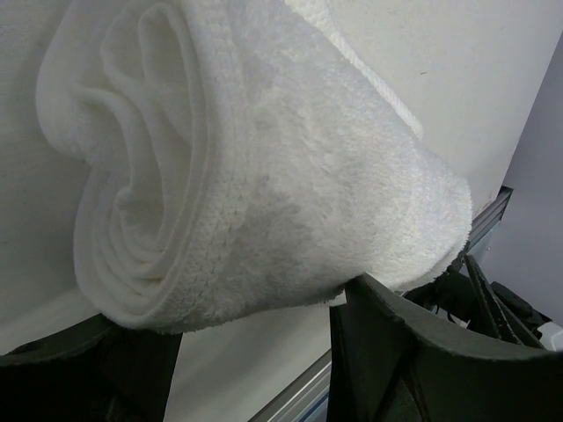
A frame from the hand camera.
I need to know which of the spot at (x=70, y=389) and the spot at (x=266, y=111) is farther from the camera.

The spot at (x=266, y=111).

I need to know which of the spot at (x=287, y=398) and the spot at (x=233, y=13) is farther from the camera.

The spot at (x=287, y=398).

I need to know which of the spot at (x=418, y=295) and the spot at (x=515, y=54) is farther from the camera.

The spot at (x=418, y=295).

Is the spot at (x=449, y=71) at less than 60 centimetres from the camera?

Yes.

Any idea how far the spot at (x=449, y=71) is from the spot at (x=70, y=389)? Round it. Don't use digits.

Thirty-four centimetres.

